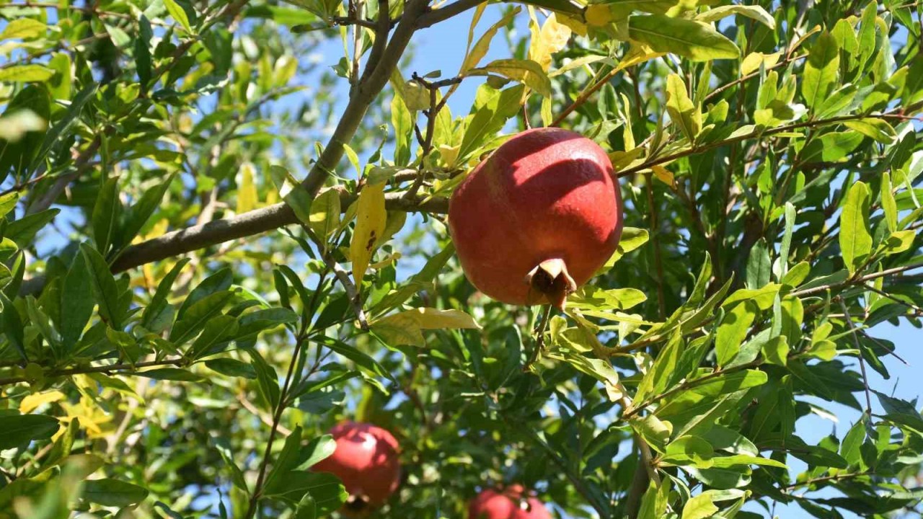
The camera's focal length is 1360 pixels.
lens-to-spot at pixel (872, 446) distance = 77.6cm
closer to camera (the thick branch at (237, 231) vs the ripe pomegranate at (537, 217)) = The ripe pomegranate
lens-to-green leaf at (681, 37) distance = 62.9cm
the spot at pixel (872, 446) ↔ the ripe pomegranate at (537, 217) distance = 27.8cm
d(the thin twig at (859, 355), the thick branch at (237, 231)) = 34.4cm
